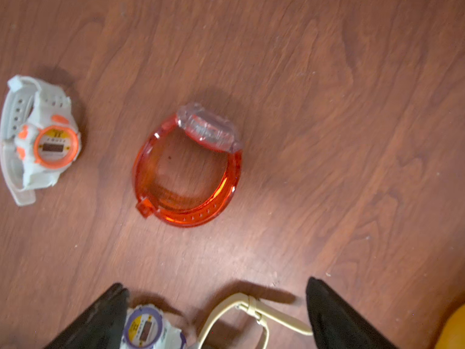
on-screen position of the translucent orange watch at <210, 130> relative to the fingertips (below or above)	above
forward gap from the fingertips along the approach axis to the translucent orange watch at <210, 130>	52mm
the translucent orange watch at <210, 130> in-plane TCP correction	left: 6mm and up: 54mm
